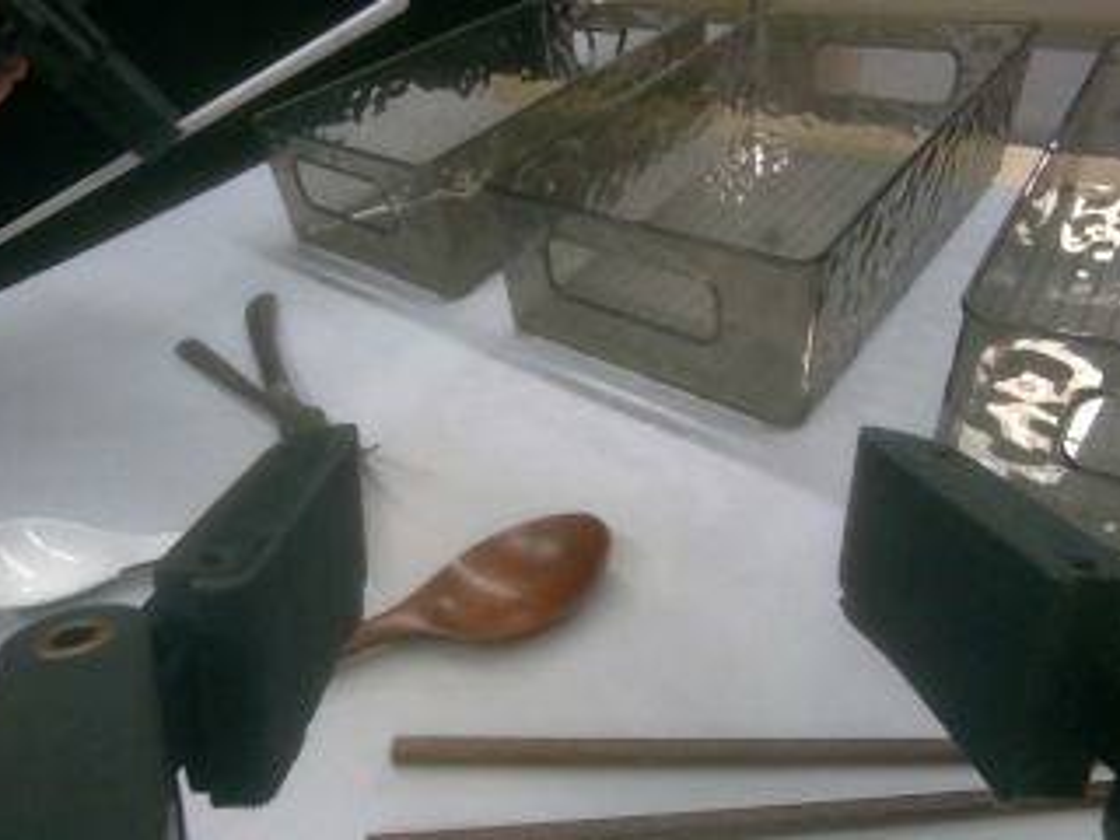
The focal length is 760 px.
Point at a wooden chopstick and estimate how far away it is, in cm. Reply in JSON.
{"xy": [950, 803], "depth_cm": 19.1}
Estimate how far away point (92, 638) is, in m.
0.064
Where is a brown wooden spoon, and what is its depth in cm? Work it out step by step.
Position in the image: (516, 582)
Endpoints: (463, 555), (492, 641)
Span in pixels = √((492 - 463)² + (641 - 555)²) = 91 px
Real span ≈ 3.0 cm
Depth = focal length × real span / span in pixels = 760 × 3.0 / 91 = 25.1 cm
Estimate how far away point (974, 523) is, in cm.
7.6
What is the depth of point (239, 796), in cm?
6.9
